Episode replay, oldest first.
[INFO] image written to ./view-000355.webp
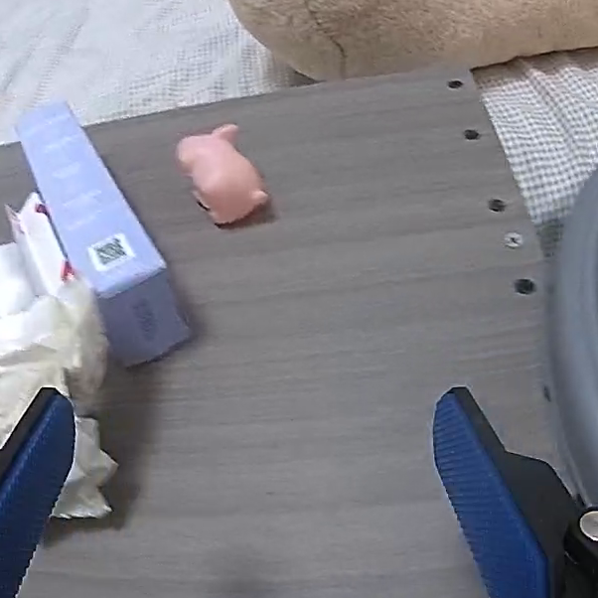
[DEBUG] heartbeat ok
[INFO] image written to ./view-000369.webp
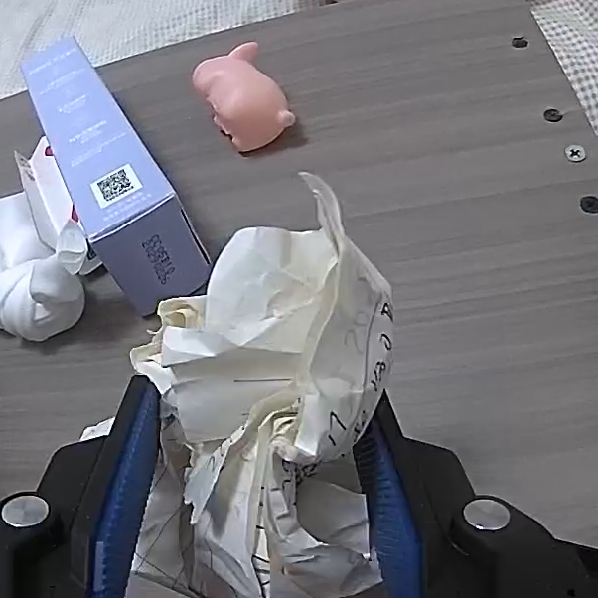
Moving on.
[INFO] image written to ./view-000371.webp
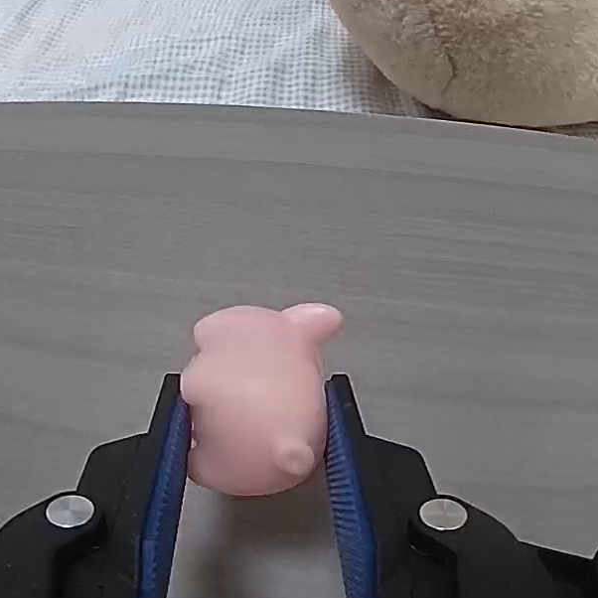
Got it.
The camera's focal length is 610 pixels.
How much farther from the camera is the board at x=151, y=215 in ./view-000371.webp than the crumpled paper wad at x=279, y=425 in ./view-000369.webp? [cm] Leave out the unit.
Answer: 11.7
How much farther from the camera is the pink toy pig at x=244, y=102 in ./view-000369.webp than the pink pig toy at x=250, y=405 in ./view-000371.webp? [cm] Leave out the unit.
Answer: 13.2
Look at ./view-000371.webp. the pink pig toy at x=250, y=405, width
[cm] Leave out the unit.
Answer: 2.6
